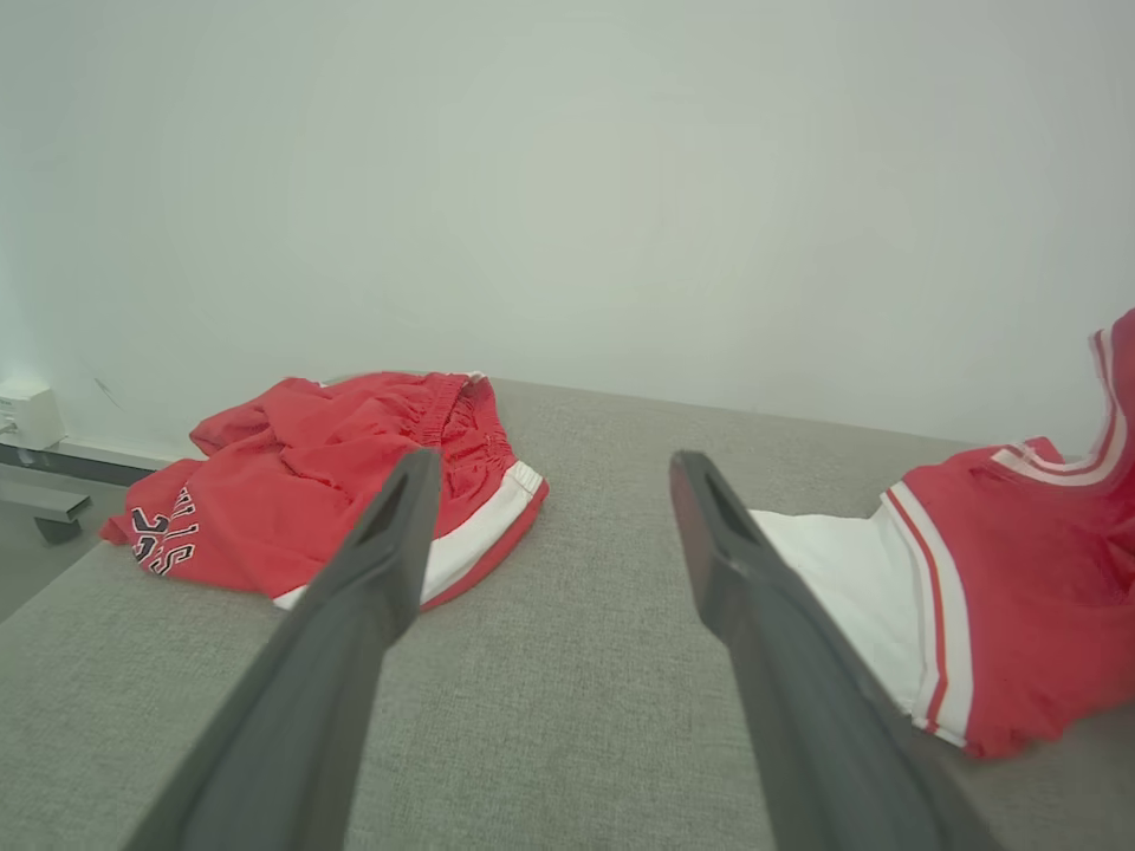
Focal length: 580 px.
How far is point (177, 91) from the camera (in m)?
0.634
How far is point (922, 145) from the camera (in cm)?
55.3
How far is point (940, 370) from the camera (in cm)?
63.6
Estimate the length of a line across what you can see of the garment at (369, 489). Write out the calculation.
Actual span ~ 24.9 cm
Opposite edges: (129, 492), (547, 488)
Span in the image = sqrt((547 - 129)**2 + (492 - 488)**2) = 418 px
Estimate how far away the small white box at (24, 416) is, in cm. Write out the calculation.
Actual span ~ 10.2 cm
Opposite edges: (16, 380), (32, 448)
Span in the image = sqrt((32 - 16)**2 + (448 - 380)**2) = 70 px
Distance from the camera = focal length * actual span / span in the image = 580 * 10.2 / 70 = 84.5 cm
